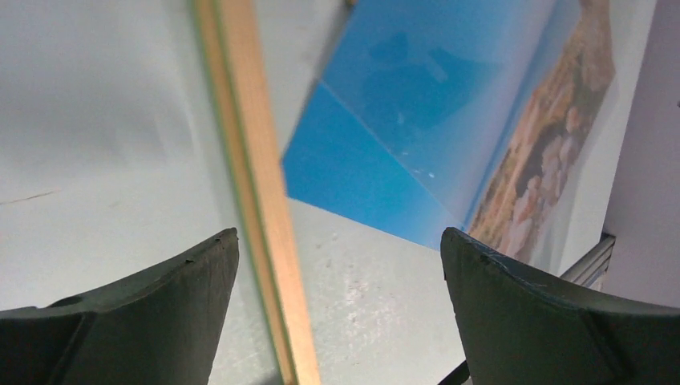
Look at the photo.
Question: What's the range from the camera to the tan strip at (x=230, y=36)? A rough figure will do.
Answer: 16 centimeters

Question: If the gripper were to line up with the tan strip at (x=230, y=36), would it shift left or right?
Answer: Left

